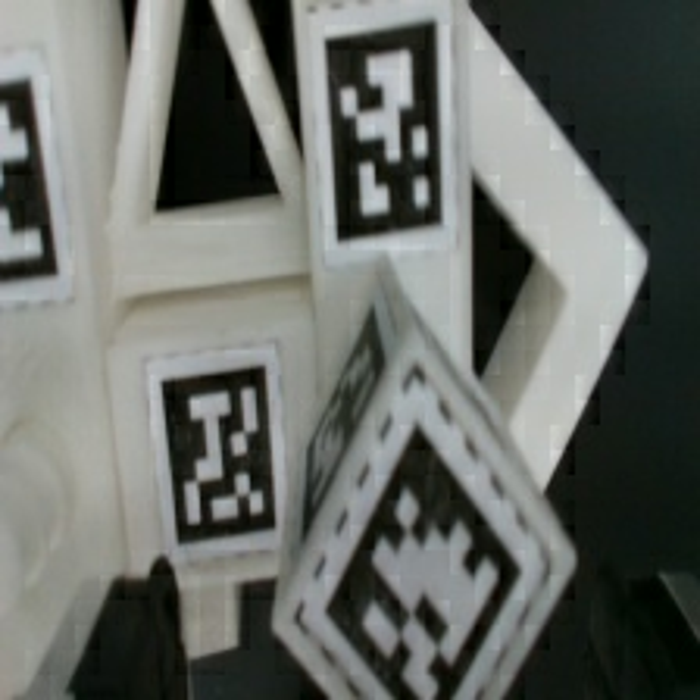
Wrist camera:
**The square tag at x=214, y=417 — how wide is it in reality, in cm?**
approx. 2.4 centimeters

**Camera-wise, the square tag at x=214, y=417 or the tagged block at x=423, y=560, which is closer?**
the tagged block

